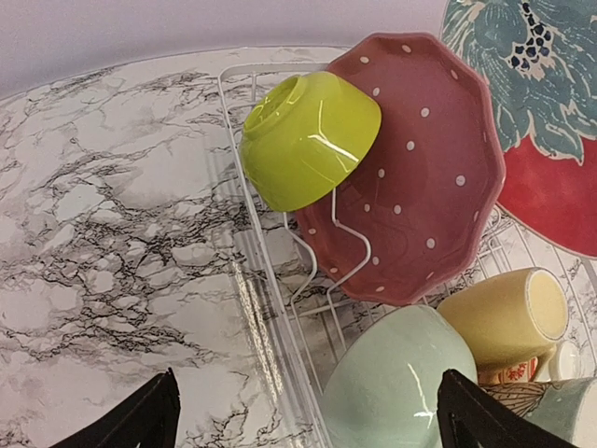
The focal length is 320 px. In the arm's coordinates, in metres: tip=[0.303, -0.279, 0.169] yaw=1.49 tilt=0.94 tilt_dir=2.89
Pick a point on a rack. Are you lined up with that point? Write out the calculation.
Rack: pixel (324, 321)
Where the gripper would land if lowered straight down: (265, 388)
Offset right in the image ≈ 0.050 m
Offset up in the image ≈ 0.059 m
Image right, in the arm's axes = (cos(yaw), sin(yaw)) = (cos(1.49), sin(1.49)) = (0.081, 0.997)
Image up, in the arm's axes = (-sin(yaw), cos(yaw)) = (-0.997, 0.081)
Move = offset right × image right + offset up × image up = 0.050 × (0.081, 0.997) + 0.059 × (-0.997, 0.081) = (-0.055, 0.055) m
Target = tip + move = (0.303, -0.279) + (-0.055, 0.055) = (0.248, -0.224) m
Length of the move = √((-0.055)² + 0.055²) = 0.078 m
Lined up (within 0.02 m)? 0.078 ≥ 0.02, so no
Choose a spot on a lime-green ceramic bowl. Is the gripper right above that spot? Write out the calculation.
Lime-green ceramic bowl: pixel (312, 130)
Where the gripper would land if lowered straight down: (265, 388)
Offset right in the image ≈ 0.010 m
Offset up in the image ≈ 0.144 m
Image right, in the arm's axes = (cos(yaw), sin(yaw)) = (cos(1.49), sin(1.49)) = (0.081, 0.997)
Image up, in the arm's axes = (-sin(yaw), cos(yaw)) = (-0.997, 0.081)
Move = offset right × image right + offset up × image up = 0.010 × (0.081, 0.997) + 0.144 × (-0.997, 0.081) = (-0.143, 0.022) m
Target = tip + move = (0.303, -0.279) + (-0.143, 0.022) = (0.160, -0.257) m
Length of the move = √((-0.143)² + 0.022²) = 0.145 m
Lined up (within 0.02 m)? 0.145 ≥ 0.02, so no
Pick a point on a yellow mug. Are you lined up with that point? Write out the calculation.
Yellow mug: pixel (510, 317)
Where the gripper would land if lowered straight down: (265, 388)
Offset right in the image ≈ 0.155 m
Offset up in the image ≈ 0.033 m
Image right, in the arm's axes = (cos(yaw), sin(yaw)) = (cos(1.49), sin(1.49)) = (0.081, 0.997)
Image up, in the arm's axes = (-sin(yaw), cos(yaw)) = (-0.997, 0.081)
Move = offset right × image right + offset up × image up = 0.155 × (0.081, 0.997) + 0.033 × (-0.997, 0.081) = (-0.020, 0.157) m
Target = tip + move = (0.303, -0.279) + (-0.020, 0.157) = (0.283, -0.122) m
Length of the move = √((-0.020)² + 0.157²) = 0.158 m
Lined up (within 0.02 m)? 0.158 ≥ 0.02, so no
